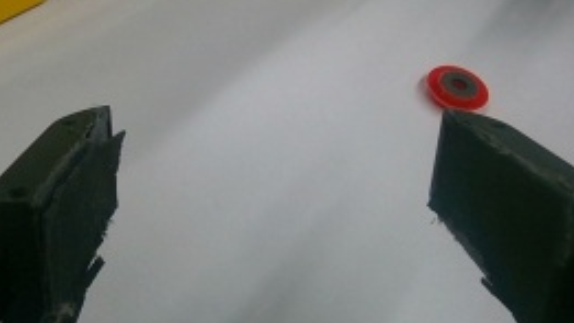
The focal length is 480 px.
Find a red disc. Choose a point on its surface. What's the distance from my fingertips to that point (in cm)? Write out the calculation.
Where the fingertips would meet: pixel (276, 135), depth ≈ 11.2 cm
Red disc: pixel (458, 91), depth ≈ 22.7 cm
Forward = object depth − fingertip depth = 22.7 − 11.2 = 11.5 cm
Right of the fingertips ≈ 9.8 cm
Down from the fingertips ≈ -1.4 cm
Distance = √(forward² + right² + down²) = √(11.5² + 9.8² + (-1.4)²) = 15.2 cm
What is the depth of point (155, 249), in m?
0.178
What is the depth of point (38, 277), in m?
0.069
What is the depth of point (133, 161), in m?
0.203
